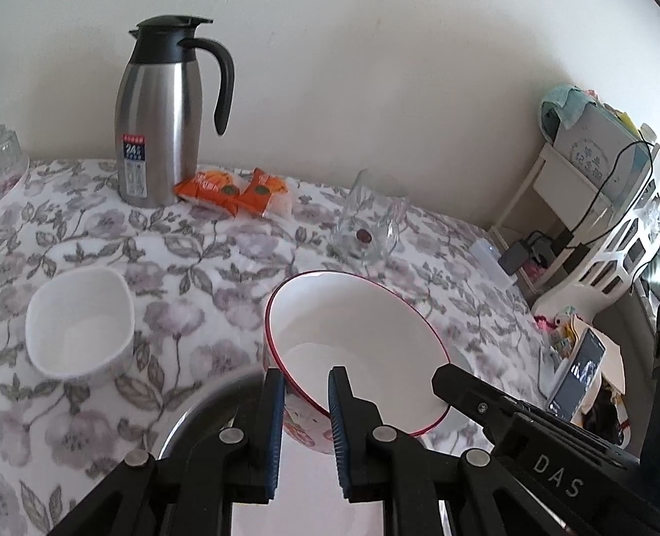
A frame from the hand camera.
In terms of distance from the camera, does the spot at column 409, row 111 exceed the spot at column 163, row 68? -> Yes.
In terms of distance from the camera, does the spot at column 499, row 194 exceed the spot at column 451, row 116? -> Yes.
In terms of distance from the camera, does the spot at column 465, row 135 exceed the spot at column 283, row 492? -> Yes.
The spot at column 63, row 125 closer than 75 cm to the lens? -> Yes.
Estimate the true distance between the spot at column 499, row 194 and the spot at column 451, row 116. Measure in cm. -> About 25.9 cm.
